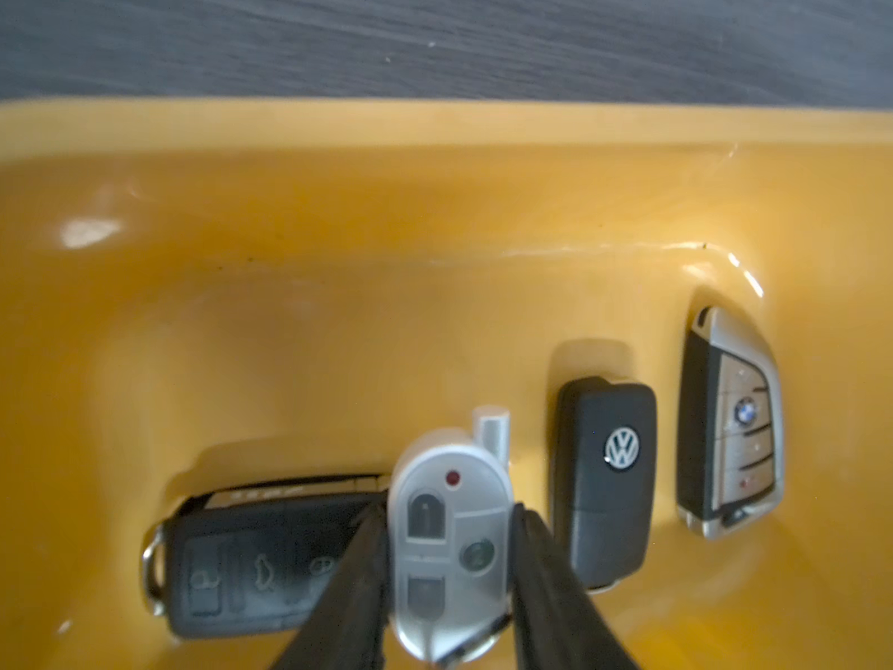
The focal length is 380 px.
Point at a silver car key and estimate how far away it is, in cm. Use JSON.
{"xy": [449, 496], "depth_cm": 8.3}
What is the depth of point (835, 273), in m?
0.114
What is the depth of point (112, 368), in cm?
8.9
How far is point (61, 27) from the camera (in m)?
0.090
